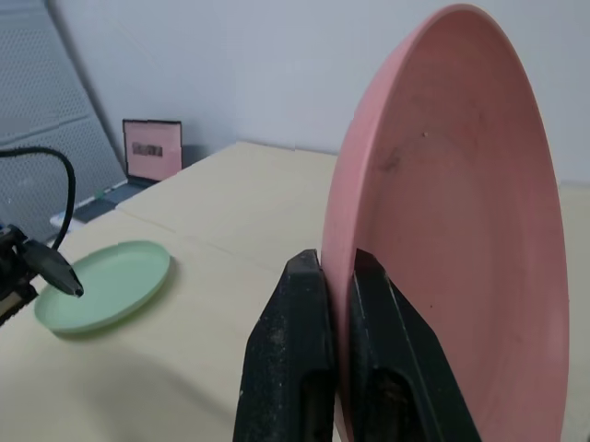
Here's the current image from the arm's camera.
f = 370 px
Depth to point (16, 266), please. Answer: 228 millimetres
Depth to point (341, 295), please. Answer: 72 millimetres
Depth to point (344, 221), please. Answer: 75 millimetres
Depth to point (436, 197), please. Answer: 148 millimetres
Depth to point (431, 224), please. Answer: 146 millimetres
Depth to point (503, 375), please. Answer: 168 millimetres
So how far away from us is point (537, 241) in this picture? Answer: 187 millimetres
